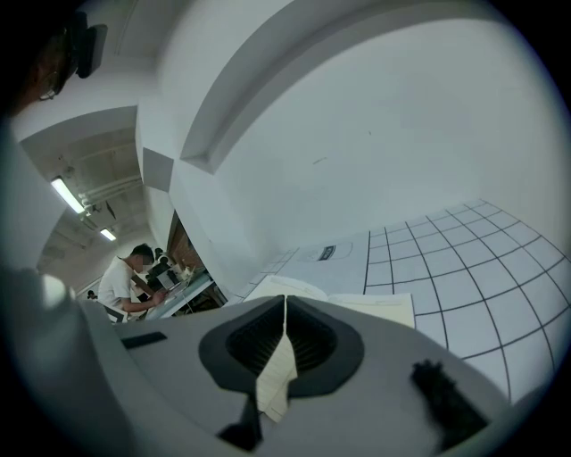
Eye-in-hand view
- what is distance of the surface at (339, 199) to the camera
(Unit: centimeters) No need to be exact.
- approx. 43 cm
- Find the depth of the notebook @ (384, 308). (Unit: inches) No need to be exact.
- approx. 6 in
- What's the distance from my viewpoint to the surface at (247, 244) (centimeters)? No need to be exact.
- approx. 79 cm
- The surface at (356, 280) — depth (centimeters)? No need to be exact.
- approx. 25 cm
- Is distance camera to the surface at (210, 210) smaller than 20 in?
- no
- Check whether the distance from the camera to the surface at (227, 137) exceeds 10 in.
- yes
